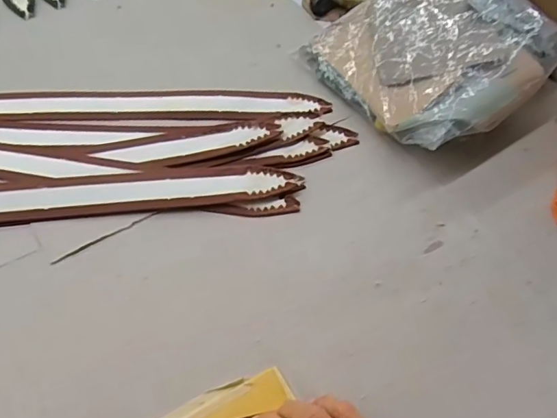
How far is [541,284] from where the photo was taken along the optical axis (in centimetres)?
37.2

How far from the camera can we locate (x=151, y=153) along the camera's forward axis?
1.504ft

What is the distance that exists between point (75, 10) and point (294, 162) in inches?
13.53

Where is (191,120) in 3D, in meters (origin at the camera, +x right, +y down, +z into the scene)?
(-0.083, -0.085, 0.484)

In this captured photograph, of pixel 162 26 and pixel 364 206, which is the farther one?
pixel 162 26

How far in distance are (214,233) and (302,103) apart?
0.174m

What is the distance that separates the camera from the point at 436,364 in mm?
340

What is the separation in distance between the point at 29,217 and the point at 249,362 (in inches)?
8.89

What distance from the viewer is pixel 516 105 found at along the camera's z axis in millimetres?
444

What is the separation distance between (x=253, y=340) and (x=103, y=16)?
1.427 feet

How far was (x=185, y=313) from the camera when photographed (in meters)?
0.378

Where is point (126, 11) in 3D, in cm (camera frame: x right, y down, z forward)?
(-17.5, -22.9, 59.5)

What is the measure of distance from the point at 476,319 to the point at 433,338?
40mm

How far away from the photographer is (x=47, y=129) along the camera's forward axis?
0.484 meters

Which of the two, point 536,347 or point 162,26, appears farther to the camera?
point 162,26

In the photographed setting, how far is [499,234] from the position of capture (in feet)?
1.337

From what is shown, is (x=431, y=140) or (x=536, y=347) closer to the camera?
(x=536, y=347)

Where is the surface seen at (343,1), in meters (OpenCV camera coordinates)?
(0.081, -0.252, 0.594)

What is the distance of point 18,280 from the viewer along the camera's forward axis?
1.295 feet

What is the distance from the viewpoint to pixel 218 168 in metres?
0.442

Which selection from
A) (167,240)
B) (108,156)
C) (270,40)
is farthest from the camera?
(270,40)

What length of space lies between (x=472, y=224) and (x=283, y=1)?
37.3 centimetres

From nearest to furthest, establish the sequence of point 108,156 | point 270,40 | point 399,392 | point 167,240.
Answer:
point 399,392 → point 167,240 → point 108,156 → point 270,40
